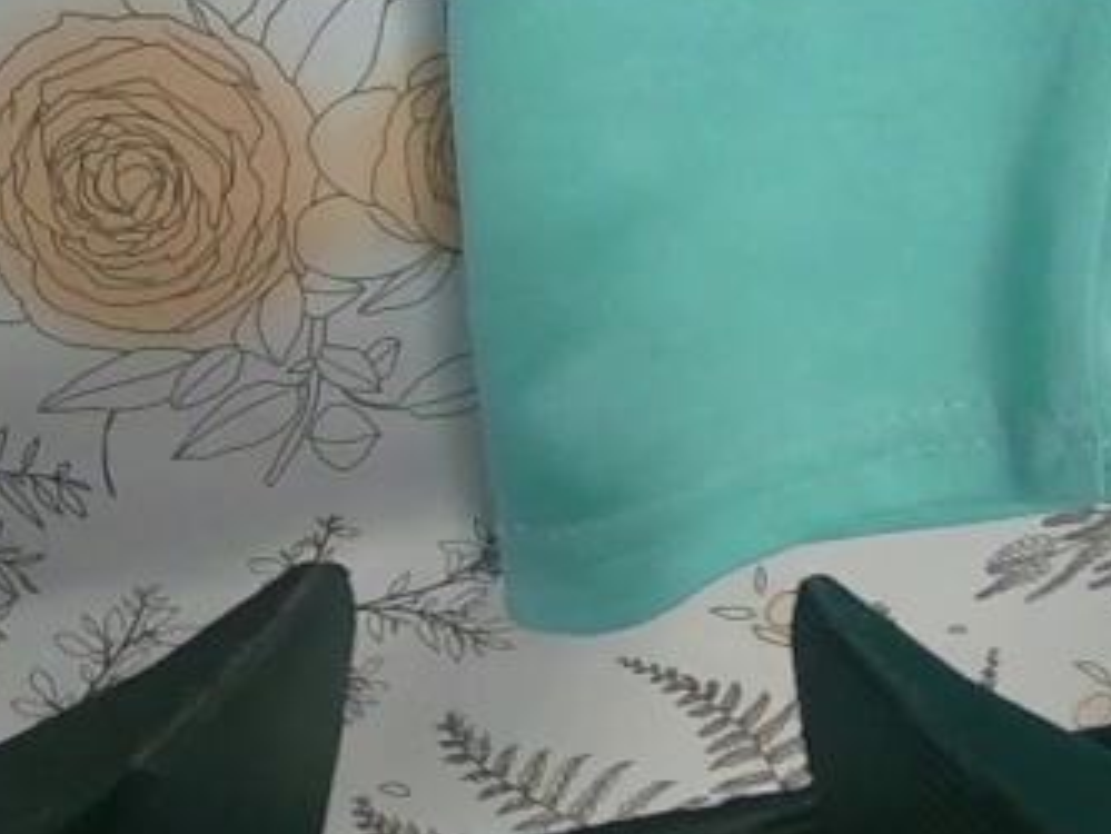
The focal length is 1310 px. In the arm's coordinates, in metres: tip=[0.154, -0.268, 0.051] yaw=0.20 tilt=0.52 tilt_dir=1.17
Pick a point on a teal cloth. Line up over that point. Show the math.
Teal cloth: at (1059, 68)
Where the gripper would land: (494, 490)
Gap right in the image ~ 0.078 m
Gap up in the image ~ 0.052 m
Image right, in the arm's axes = (cos(yaw), sin(yaw)) = (cos(0.20), sin(0.20)) = (0.980, 0.199)
Image up, in the arm's axes = (-sin(yaw), cos(yaw)) = (-0.199, 0.980)
Move = gap right * image right + gap up * image up = 0.078 * (0.980, 0.199) + 0.052 * (-0.199, 0.980) = (0.066, 0.066) m
New position = tip + move = (0.154, -0.268) + (0.066, 0.066) = (0.220, -0.202) m
Length of the move = sqrt(0.066**2 + 0.066**2) = 0.093 m
Already lined up (within 0.02 m)? 0.093 >= 0.02, so no
